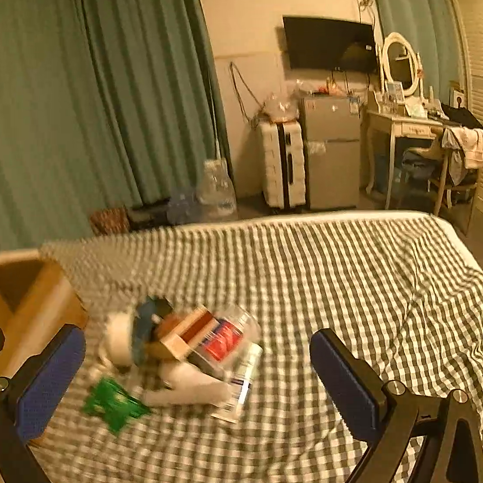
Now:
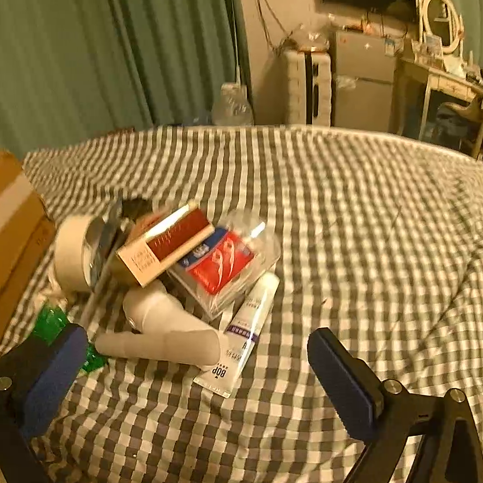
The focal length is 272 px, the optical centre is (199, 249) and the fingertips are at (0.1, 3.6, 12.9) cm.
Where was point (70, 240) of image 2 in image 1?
[120, 333]
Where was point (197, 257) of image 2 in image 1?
[207, 339]
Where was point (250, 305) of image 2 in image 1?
[243, 365]
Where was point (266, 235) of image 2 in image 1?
[250, 321]
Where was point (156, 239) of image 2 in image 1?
[183, 331]
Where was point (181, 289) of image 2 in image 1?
[198, 359]
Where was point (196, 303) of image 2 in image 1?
[209, 367]
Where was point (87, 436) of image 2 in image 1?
[143, 460]
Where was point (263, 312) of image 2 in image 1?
[253, 369]
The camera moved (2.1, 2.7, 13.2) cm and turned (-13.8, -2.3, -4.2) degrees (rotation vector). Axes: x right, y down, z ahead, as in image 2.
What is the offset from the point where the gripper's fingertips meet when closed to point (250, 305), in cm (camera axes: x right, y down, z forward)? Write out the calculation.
Match in image 1: (243, 365)
Lens distortion: small
Corrected for the turn = (243, 365) rotated by (13.8, 2.3, 4.2) degrees = (245, 297)
Disparity in y = 297 - 305 = -8 px, too small to triangulate
Depth ≈ 22.5 cm
Right of the camera ≈ 4.4 cm
Down from the camera ≈ 4.8 cm
From the fingertips = (right, down, depth) - fingertips = (4.4, 4.8, 22.5) - (0.1, 3.6, 12.9) = (4.3, 1.2, 9.6) cm
Would closing now pinch that exact spot? no
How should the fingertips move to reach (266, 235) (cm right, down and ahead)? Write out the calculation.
Match in image 1: (250, 321)
Lens distortion: too large to triangulate
Depth ≈ 21.9 cm
Right of the camera = (x - centre x) * depth / focal length = (266 - 199) * 21.9 / 272 = 5.4 cm
Down from the camera = (y - centre y) * depth / focal length = (235 - 249) * 21.9 / 272 = -1.1 cm
From the fingertips = (right, down, depth) - fingertips = (5.4, -1.1, 21.9) - (0.1, 3.6, 12.9) = (5.3, -4.7, 9.0) cm
Would closing now pinch that exact spot? no
